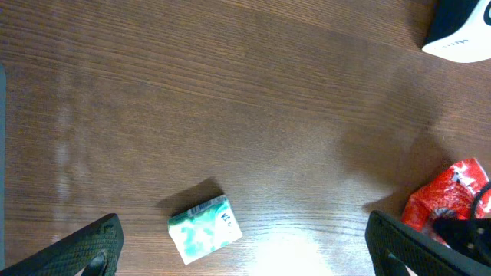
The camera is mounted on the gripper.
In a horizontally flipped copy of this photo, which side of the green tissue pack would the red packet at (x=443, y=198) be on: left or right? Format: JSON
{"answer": "left"}
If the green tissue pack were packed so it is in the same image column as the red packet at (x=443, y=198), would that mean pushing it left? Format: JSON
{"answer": "no"}
